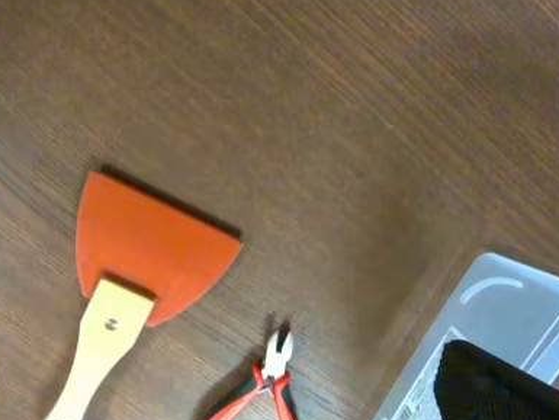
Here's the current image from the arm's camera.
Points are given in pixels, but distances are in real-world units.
Prompt: I'd like to know the distance between the spot at (249, 31) and the spot at (19, 109). No need to be exact.
Response: My estimate is 137 mm.

Prompt: I'm wondering how far the spot at (325, 121) is from the spot at (549, 50). No need to be exact.
Response: Approximately 132 mm.

Prompt: I want the one farther from the camera, the spot at (19, 109) or the spot at (514, 289).
Response: Looks like the spot at (514, 289).

Prompt: Where along the depth axis is the spot at (325, 121), counting from the camera? No need to be exact.
Response: Looks like 276 mm.

Prompt: Please estimate how far the spot at (0, 406) lies from the spot at (514, 289). No need to be exact.
Response: Straight line: 333 mm.

Prompt: Camera distance of the spot at (440, 82)? No need to be exact.
Response: Maybe 280 mm.

Prompt: i need the depth for the spot at (549, 50)
No need to be exact.
Response: I'd estimate 285 mm.

